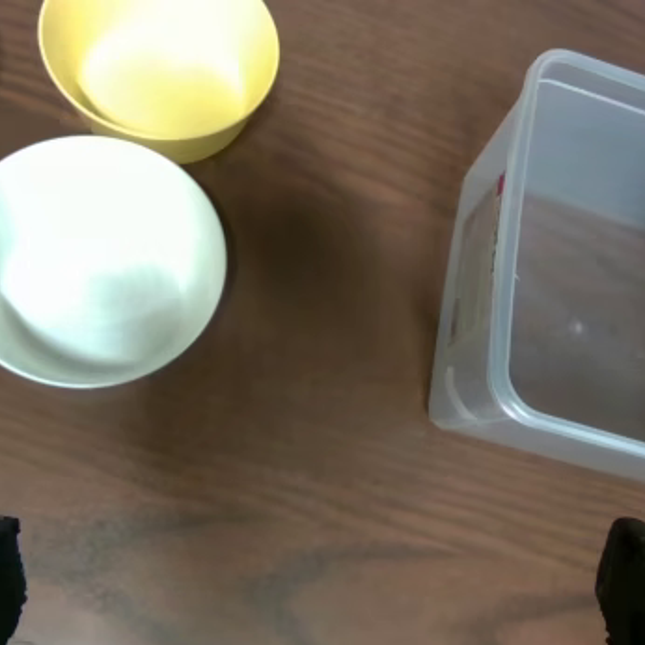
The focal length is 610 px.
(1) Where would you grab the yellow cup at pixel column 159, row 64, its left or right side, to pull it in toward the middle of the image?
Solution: right
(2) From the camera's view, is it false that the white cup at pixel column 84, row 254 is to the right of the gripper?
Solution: yes
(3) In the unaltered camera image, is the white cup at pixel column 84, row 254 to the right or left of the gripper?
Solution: left
